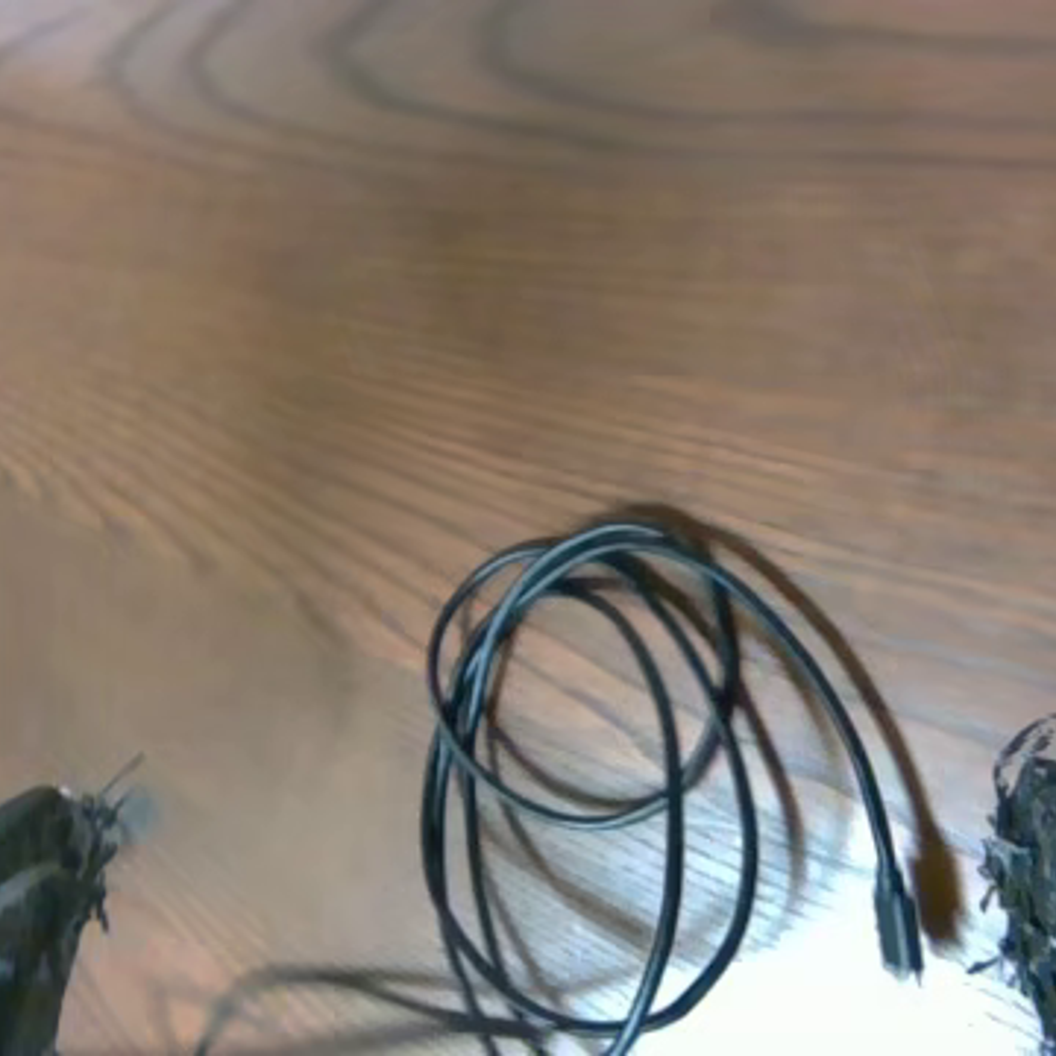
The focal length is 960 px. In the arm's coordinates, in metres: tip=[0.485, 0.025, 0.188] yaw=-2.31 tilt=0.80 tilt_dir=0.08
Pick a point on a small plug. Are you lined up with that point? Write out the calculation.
Small plug: pixel (896, 913)
Where the gripper would land if lowered vertically: (964, 711)
Offset right in the picture: about -0.020 m
Offset up in the picture: about -0.056 m
Picture right, in the arm's axes = (cos(yaw), sin(yaw)) = (cos(-2.31), sin(-2.31)) = (-0.674, -0.739)
Picture up, in the arm's axes = (-sin(yaw), cos(yaw)) = (0.739, -0.674)
Move = offset right * picture right + offset up * picture up = -0.020 * (-0.674, -0.739) + (-0.056) * (0.739, -0.674) = (-0.028, 0.053) m
Target = tip + move = (0.485, 0.025) + (-0.028, 0.053) = (0.457, 0.078) m
Length of the move = sqrt((-0.028)^2 + 0.053^2) = 0.060 m
Lined up (within 0.02 m)? 0.060 >= 0.02, so no
